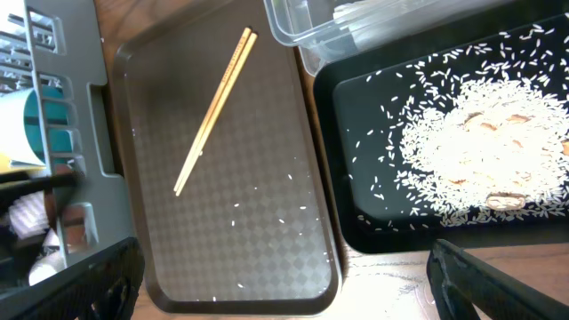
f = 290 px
The separation between the fingertips and the black tray at (348, 102) measures 249 mm.
The brown tray at (260, 263) sits 281 mm from the gripper's fingertips.
